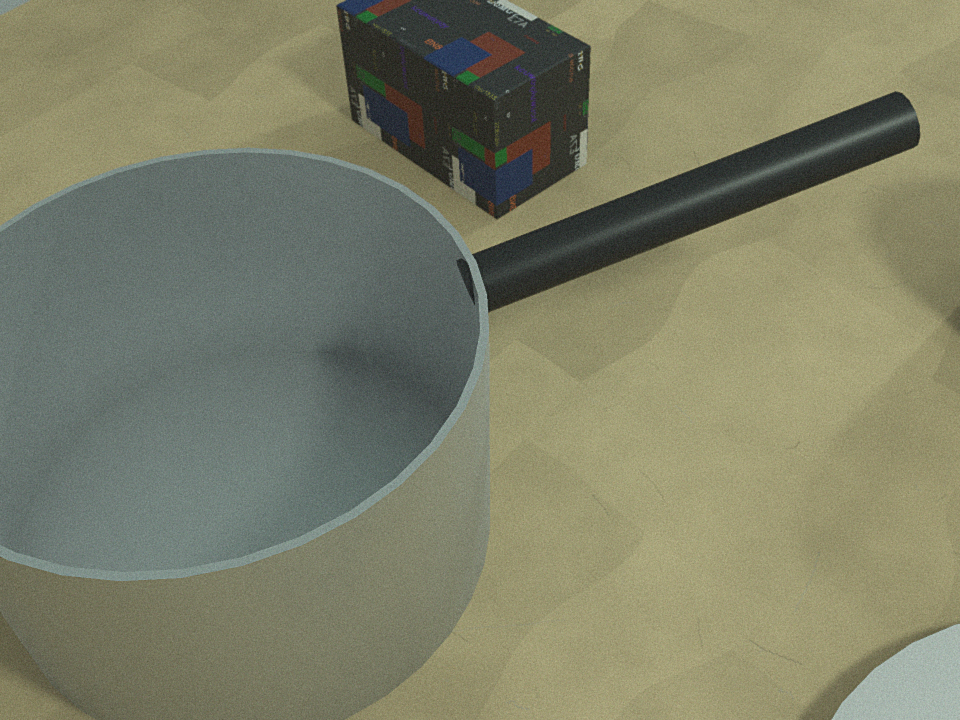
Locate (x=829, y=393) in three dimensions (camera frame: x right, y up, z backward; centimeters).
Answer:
(15.4, -1.5, -52.3)

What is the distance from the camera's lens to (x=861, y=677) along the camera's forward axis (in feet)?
1.411

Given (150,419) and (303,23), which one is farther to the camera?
(303,23)

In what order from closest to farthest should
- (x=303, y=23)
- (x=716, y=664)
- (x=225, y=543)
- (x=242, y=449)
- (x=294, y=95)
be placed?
(x=716, y=664) < (x=225, y=543) < (x=242, y=449) < (x=294, y=95) < (x=303, y=23)

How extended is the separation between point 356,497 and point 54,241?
0.157 m

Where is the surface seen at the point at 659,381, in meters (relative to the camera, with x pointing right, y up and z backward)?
(0.081, -0.010, -0.531)

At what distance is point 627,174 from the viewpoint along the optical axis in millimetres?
632

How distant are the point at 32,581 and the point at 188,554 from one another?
0.127m

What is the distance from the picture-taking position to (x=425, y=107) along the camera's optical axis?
60.5cm

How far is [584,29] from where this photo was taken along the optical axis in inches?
28.75

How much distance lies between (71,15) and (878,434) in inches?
22.21

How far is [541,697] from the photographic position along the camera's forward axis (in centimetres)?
42.9

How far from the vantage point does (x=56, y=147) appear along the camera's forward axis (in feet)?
2.187

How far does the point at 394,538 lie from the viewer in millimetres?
369

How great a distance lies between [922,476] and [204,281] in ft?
1.031

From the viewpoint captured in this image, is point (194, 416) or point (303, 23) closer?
point (194, 416)

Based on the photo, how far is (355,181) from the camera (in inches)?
18.17
